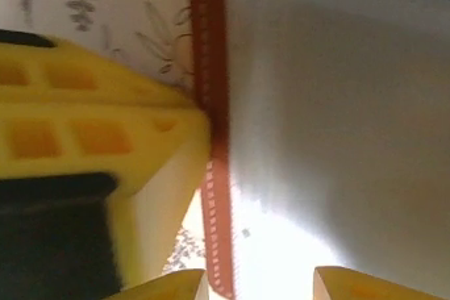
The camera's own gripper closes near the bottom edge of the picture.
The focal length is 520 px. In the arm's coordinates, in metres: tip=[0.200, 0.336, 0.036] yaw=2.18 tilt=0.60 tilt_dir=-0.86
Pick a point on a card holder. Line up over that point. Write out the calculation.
Card holder: pixel (209, 42)
Spot straight below the gripper: (313, 227)
Gap right in the picture: about -0.026 m
Gap up in the picture: about 0.036 m
Picture right, in the arm's axes = (cos(yaw), sin(yaw)) = (cos(2.18), sin(2.18)) = (-0.572, 0.820)
Picture up, in the arm's axes = (-sin(yaw), cos(yaw)) = (-0.820, -0.572)
Move = gap right * picture right + gap up * picture up = -0.026 * (-0.572, 0.820) + 0.036 * (-0.820, -0.572) = (-0.015, -0.042) m
Goal = tip + move = (0.200, 0.336) + (-0.015, -0.042) = (0.185, 0.294) m
Distance to move = sqrt((-0.015)^2 + (-0.042)^2) = 0.045 m
Already lined up (within 0.02 m)? 0.045 >= 0.02, so no
